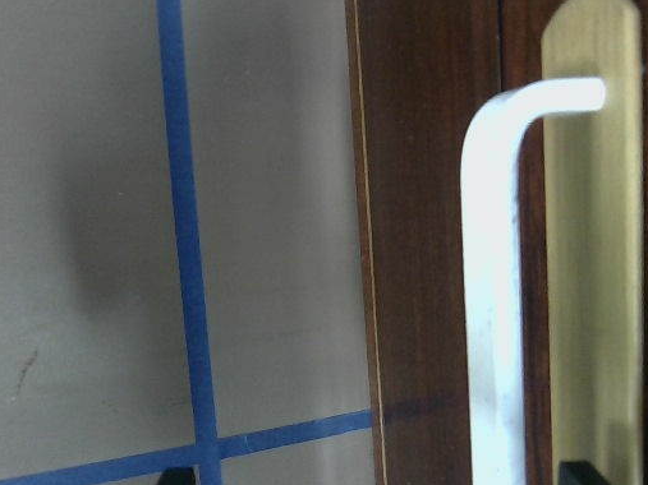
Q1. Range to the spot at (597, 396)?
A1. 146 mm

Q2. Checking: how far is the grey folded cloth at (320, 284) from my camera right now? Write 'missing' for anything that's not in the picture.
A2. missing

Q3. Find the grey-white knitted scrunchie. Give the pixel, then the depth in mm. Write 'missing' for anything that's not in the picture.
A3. missing

Q4. So is the silver bar handle at (495, 340) further from the camera than 70 mm, would you say? Write 'missing' for anything that's not in the picture.
A4. yes

